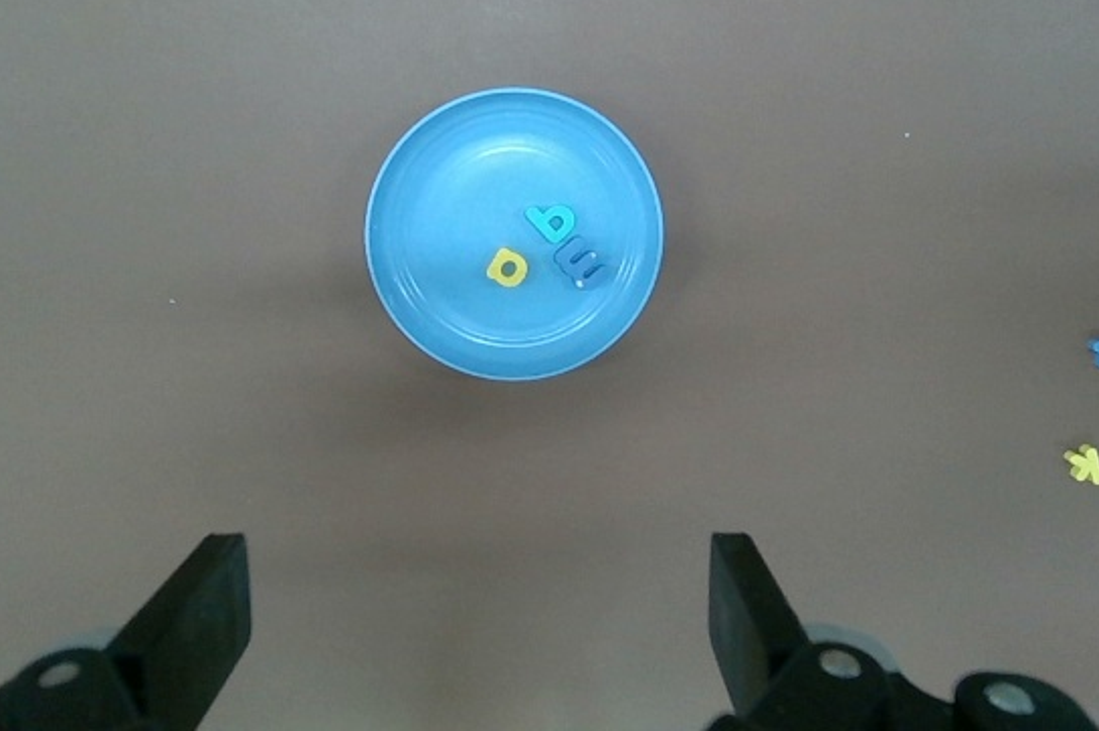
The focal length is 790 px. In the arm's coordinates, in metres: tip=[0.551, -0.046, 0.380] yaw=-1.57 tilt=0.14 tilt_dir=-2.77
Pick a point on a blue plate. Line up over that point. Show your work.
Blue plate: pixel (514, 227)
Where the gripper would land: (487, 224)
Error right in the image ≈ 0.018 m
Error up in the image ≈ -0.002 m
Image right, in the arm's axes = (cos(yaw), sin(yaw)) = (cos(-1.57), sin(-1.57)) = (0.001, -1.000)
Image up, in the arm's axes = (-sin(yaw), cos(yaw)) = (1.000, 0.001)
Move = error right * image right + error up * image up = 0.018 * (0.001, -1.000) + (-0.002) * (1.000, 0.001) = (-0.002, -0.018) m
Goal = tip + move = (0.551, -0.046) + (-0.002, -0.018) = (0.549, -0.064) m
Distance to move = sqrt((-0.002)^2 + (-0.018)^2) = 0.018 m
Lined up before moving (within 0.02 m)? 0.018 < 0.02, so yes
